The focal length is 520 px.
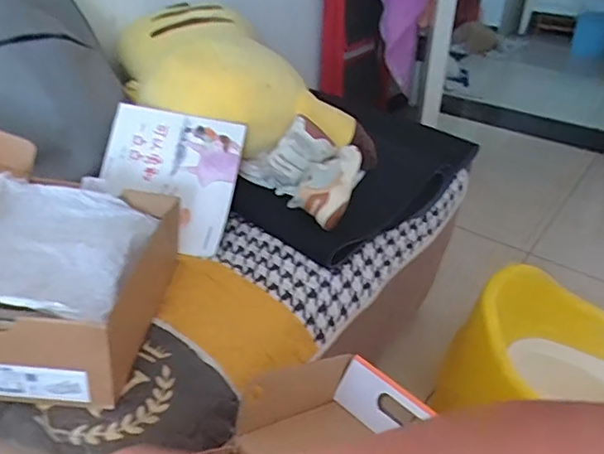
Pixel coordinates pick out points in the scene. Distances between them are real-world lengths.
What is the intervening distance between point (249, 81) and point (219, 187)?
0.201 metres

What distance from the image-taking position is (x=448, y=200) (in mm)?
945

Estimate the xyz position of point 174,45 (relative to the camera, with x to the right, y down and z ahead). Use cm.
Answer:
(-21.2, -30.3, 86.7)

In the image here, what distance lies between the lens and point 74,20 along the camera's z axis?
3.128 ft

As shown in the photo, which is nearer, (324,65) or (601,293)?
(601,293)

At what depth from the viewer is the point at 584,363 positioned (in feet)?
3.006

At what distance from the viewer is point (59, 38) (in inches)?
33.80

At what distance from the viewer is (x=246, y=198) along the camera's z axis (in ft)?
2.764

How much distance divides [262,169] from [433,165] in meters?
0.287

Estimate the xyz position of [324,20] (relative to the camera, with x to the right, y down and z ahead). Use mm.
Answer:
(77, -700, 1765)

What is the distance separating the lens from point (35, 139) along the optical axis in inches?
30.84

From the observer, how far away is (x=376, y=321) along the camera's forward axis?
1.070 m

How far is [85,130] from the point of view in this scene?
80.0 centimetres

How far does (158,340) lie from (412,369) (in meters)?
0.687

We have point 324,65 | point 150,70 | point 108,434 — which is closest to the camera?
point 108,434

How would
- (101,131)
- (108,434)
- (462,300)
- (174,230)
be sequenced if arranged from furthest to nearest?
(462,300) → (101,131) → (174,230) → (108,434)

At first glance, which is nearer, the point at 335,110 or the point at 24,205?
the point at 24,205

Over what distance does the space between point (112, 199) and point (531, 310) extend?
2.489 ft

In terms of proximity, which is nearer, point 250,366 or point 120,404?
point 120,404

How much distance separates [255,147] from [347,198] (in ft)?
0.884

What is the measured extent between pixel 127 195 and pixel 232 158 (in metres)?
0.178

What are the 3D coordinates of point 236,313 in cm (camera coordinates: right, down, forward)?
(-8.0, 10.6, 63.5)

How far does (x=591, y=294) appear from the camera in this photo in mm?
1326
